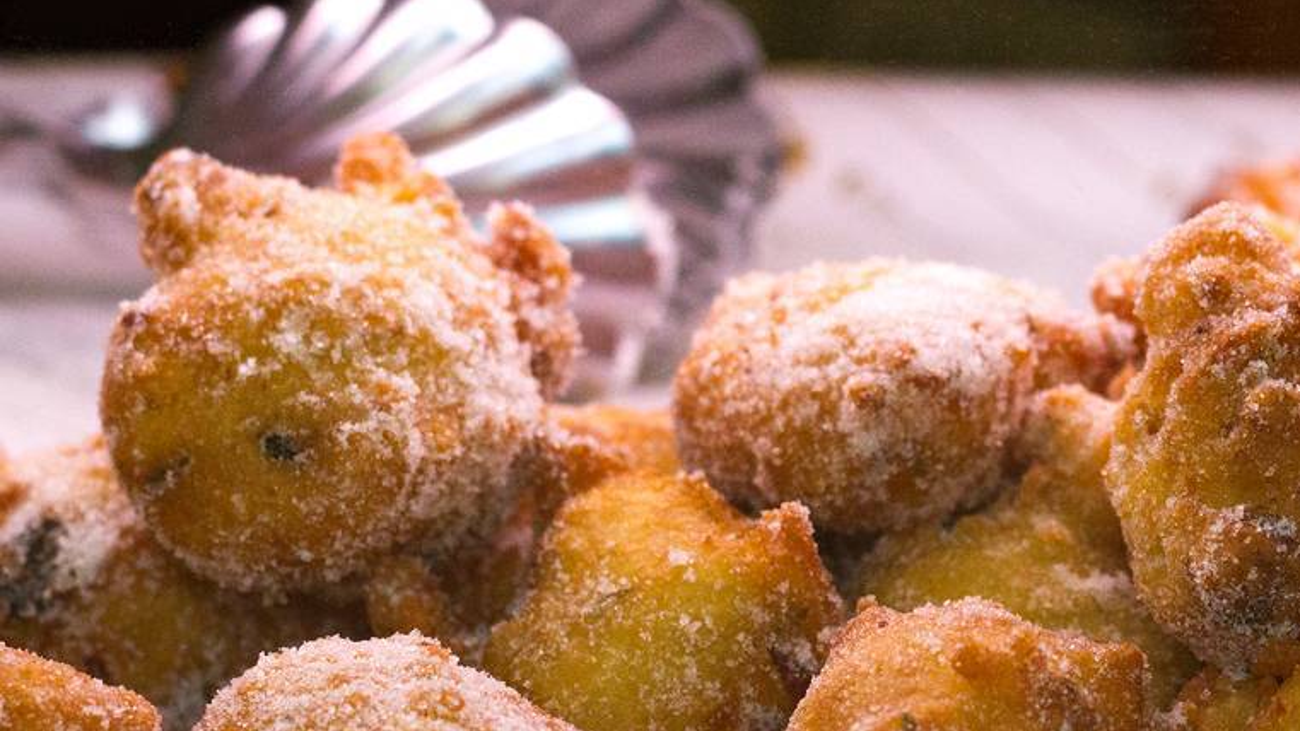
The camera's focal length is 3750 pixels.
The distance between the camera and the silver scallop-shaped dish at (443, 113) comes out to 645 millimetres.
